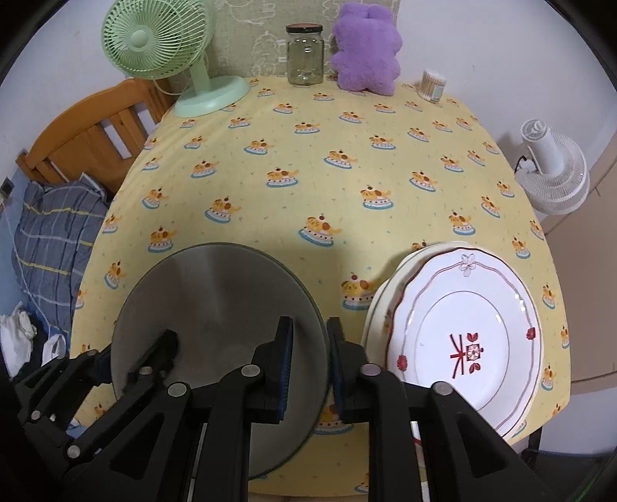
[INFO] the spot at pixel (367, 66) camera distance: 32.1 centimeters.
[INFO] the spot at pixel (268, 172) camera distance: 28.0 centimeters.
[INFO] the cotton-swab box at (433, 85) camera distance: 34.5 centimeters.
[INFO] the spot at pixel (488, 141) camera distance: 33.4 centimeters.
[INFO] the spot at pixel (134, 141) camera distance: 52.7 centimeters.
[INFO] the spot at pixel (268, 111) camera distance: 34.5 centimeters.
